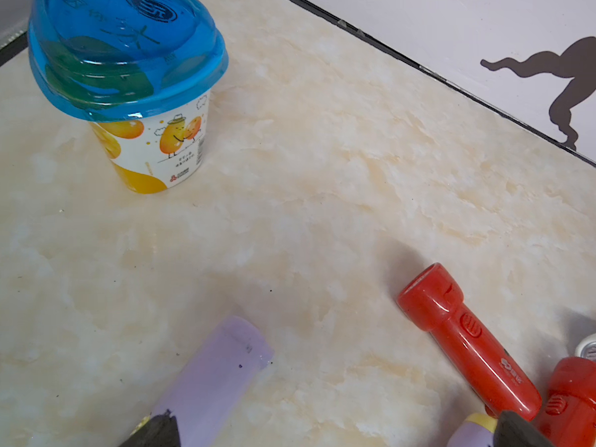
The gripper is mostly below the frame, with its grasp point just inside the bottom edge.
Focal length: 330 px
> Ignoring left-right and up-down, how far ahead of the fingers along the tool axis is the blue-lidded jar at (x=126, y=42)? Tell me briefly.
13.5 cm forward.
> For the next grasp on the blue-lidded jar at (x=126, y=42), shift left or shift right? Tell me briefly.
The blue-lidded jar at (x=126, y=42)? left.
> which way to nudge the arm for the red flashlight at (x=430, y=299), left or right
Tell me briefly.
Right, I think.
> Along the gripper's pointing direction, how far is the fingertip plane from the red flashlight at (x=430, y=299)? Tell me briefly.
Approx. 13.8 cm.
> Relative to the claw's center line in the wrist camera, how far up or down is the blue-lidded jar at (x=126, y=42)? Tell me briefly.
9.9 cm up in the wrist view.
